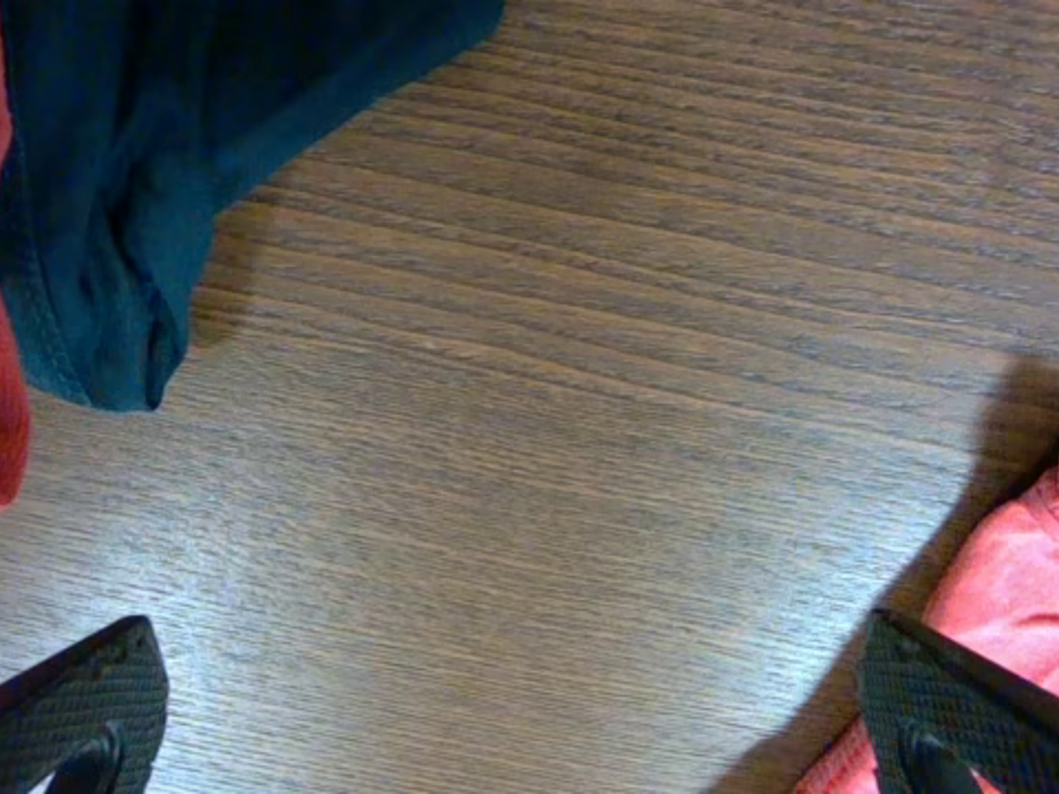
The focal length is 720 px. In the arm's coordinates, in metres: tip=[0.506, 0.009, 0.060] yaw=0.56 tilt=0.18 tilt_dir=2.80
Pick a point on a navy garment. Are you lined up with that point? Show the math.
Navy garment: at (173, 91)
Where the gripper would land: (547, 457)
Gap right in the image: about -0.064 m
Gap up in the image: about 0.073 m
Image right, in the arm's axes = (cos(yaw), sin(yaw)) = (cos(0.56), sin(0.56)) = (0.847, 0.531)
Image up, in the arm's axes = (-sin(yaw), cos(yaw)) = (-0.531, 0.847)
Move = gap right * image right + gap up * image up = -0.064 * (0.847, 0.531) + 0.073 * (-0.531, 0.847) = (-0.093, 0.028) m
New position = tip + move = (0.506, 0.009) + (-0.093, 0.028) = (0.413, 0.037) m
Distance to move = sqrt((-0.093)^2 + 0.028^2) = 0.097 m
Lined up (within 0.02 m)? 0.097 >= 0.02, so no
